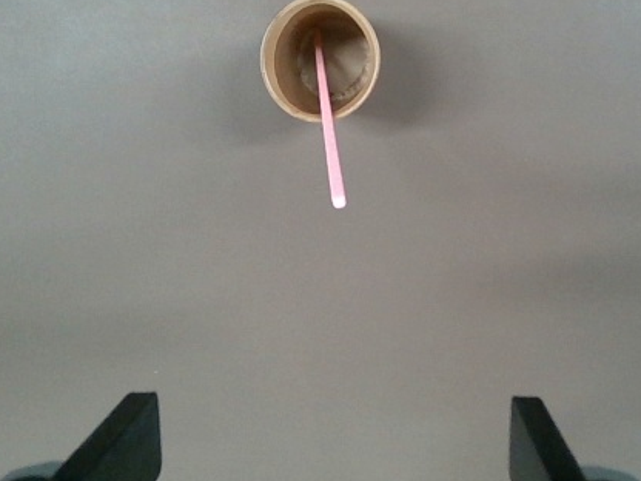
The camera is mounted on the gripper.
Query: How far in the gripper's pointing direction does the brown cup lie beyond the fingertips? Give it in centimetres.
Result: 36.3 cm
Query: From the wrist camera view, is the pink chopstick on the gripper's left side?
Result: yes
Query: How far ahead of your fingertips is the pink chopstick, counting only the way the gripper faces? Give it in centimetres.
Result: 18.9 cm
Query: Teleop question: on the wrist feed, do I drive up or down to aim at the pink chopstick?
Result: up
